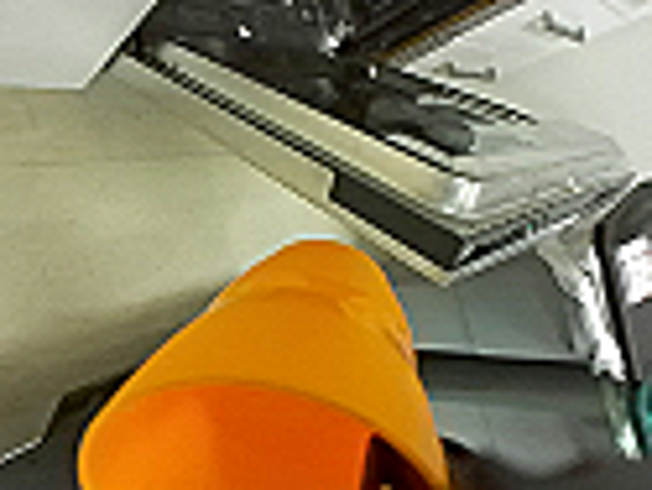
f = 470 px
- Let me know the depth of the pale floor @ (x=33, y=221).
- 80.6 centimetres
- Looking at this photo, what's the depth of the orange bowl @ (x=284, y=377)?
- 11.5 centimetres
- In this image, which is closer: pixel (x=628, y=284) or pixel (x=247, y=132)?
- pixel (x=247, y=132)
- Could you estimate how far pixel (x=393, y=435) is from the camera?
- 10.8 centimetres
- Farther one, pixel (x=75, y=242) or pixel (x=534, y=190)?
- pixel (x=75, y=242)
